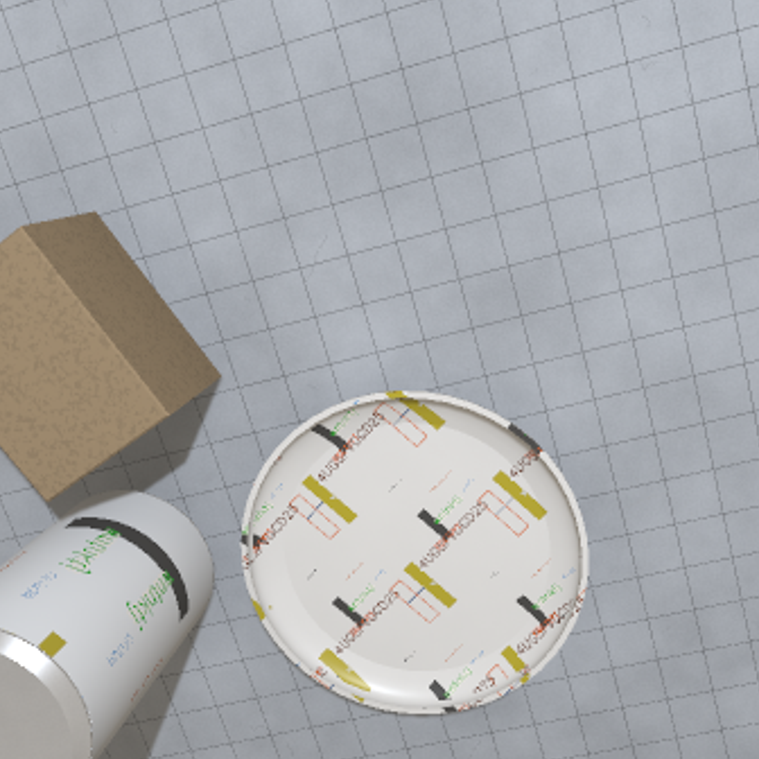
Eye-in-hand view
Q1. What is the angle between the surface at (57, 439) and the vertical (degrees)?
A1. 90 degrees

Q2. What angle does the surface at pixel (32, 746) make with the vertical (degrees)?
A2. 90 degrees

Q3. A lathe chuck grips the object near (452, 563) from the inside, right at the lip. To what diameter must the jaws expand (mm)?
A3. 129 millimetres

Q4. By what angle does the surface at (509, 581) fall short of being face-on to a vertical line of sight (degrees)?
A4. 0 degrees

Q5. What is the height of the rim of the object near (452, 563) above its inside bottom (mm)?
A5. 9 millimetres

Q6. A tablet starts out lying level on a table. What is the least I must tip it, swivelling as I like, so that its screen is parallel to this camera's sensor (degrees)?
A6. 17 degrees

